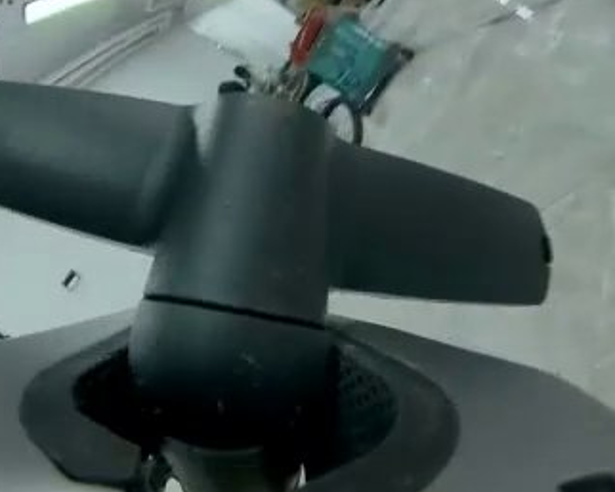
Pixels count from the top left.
Is the separation between the point at (472, 119) and the camera under 1.3 metres? (Y/N) Y
Distance from camera to the point at (176, 92) minus distance to the point at (79, 298): what is it? The point at (176, 92) is farther from the camera than the point at (79, 298) by 1.14 metres.
How far is the point at (247, 8) beyond the point at (212, 86) as seen from the camera? The depth offset of the point at (247, 8) relative to the point at (212, 86) is 0.75 metres.
In terms of depth, which comes first from the camera: the point at (144, 75) or the point at (88, 309)? Of the point at (144, 75) and the point at (88, 309), the one in front from the camera's view is the point at (88, 309).
How far are the point at (212, 86) and the point at (176, 92) from each other? Between the point at (212, 86) and the point at (176, 92), the distance is 0.61 metres.
Give the 3D distance separating the point at (79, 298) and the point at (472, 119). Straight-line distance, the point at (79, 298) to the point at (472, 119): 2.85 metres.
